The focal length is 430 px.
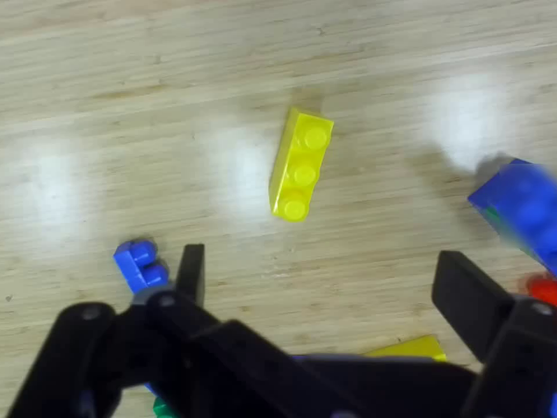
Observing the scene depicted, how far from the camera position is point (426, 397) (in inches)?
3.45

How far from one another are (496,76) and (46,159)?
0.470m

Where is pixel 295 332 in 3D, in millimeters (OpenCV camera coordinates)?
(20, 153, 527)

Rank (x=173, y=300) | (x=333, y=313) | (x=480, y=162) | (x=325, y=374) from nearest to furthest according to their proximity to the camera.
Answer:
1. (x=325, y=374)
2. (x=173, y=300)
3. (x=480, y=162)
4. (x=333, y=313)

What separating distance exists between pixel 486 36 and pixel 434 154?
119 mm

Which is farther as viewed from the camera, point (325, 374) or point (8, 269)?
point (8, 269)

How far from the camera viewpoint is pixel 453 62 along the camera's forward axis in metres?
0.431

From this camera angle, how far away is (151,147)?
44.5cm

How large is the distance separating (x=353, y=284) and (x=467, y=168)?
177mm

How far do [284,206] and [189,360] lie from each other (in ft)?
0.954

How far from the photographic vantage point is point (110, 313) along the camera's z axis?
10.4 centimetres

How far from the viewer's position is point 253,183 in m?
0.462

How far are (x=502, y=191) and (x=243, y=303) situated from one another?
296mm

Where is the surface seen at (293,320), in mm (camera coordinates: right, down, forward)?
(18, 136, 521)

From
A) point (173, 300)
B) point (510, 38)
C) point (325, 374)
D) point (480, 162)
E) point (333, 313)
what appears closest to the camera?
point (325, 374)

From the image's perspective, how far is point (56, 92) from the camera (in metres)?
0.421

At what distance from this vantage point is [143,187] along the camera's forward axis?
1.501ft

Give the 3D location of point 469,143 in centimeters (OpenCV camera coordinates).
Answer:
(19.6, -6.7, 45.7)

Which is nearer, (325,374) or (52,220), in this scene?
(325,374)

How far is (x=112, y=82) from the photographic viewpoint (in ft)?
1.383

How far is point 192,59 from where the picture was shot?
418 mm

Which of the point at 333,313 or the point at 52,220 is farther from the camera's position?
the point at 333,313

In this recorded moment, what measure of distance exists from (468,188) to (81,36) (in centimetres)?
42.8
